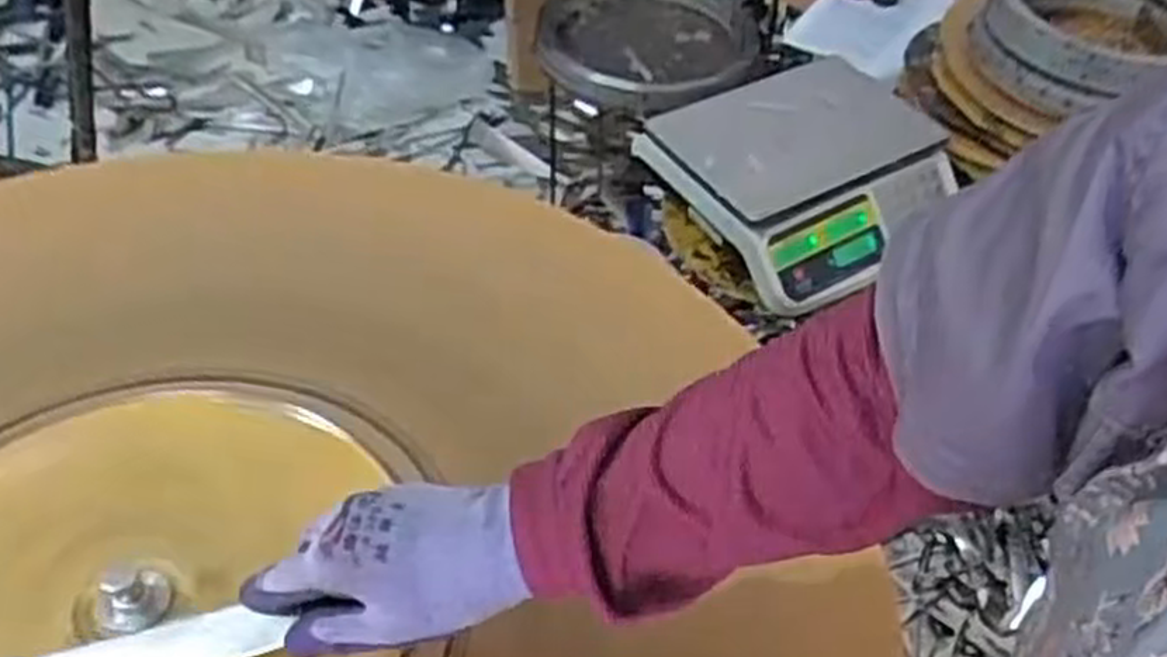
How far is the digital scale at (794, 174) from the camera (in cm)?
135.5
